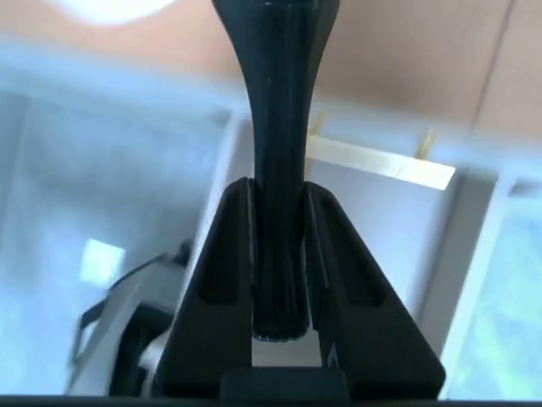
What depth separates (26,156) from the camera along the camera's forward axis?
3.794 ft

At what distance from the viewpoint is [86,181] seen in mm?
1130

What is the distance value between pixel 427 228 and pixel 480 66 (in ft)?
1.30

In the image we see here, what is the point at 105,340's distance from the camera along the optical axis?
0.82m

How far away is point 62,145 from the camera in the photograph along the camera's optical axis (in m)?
1.13

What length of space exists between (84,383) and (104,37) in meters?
0.84

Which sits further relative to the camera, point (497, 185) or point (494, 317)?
point (494, 317)

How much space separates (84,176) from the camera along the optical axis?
3.704 feet

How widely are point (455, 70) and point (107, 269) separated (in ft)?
3.79

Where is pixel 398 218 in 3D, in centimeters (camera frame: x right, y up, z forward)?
(19.2, -2.3, 57.2)

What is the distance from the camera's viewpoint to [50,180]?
1.16m

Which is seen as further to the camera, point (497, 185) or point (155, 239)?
point (155, 239)

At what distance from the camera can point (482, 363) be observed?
0.94 m

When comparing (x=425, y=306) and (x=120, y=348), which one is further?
(x=120, y=348)

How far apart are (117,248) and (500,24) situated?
3.692 ft

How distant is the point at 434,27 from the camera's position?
0.678 ft

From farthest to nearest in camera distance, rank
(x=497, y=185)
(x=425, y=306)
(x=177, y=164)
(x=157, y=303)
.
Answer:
(x=177, y=164) > (x=157, y=303) > (x=425, y=306) > (x=497, y=185)

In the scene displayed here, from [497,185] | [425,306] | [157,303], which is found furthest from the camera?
[157,303]

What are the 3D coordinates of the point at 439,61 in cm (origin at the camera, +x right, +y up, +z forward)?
(9.1, 7.7, 20.5)

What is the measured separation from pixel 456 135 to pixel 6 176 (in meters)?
1.32

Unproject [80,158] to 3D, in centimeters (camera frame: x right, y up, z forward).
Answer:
(-59.8, 14.0, 112.5)

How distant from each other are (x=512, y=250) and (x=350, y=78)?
2.858 feet

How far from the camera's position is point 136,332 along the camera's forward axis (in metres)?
0.83
